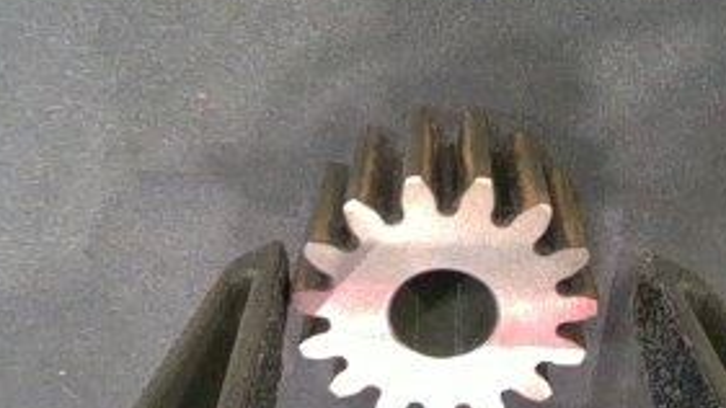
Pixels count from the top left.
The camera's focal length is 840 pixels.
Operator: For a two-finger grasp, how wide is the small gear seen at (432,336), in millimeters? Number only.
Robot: 40
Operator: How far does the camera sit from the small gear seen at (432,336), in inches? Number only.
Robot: 4.7
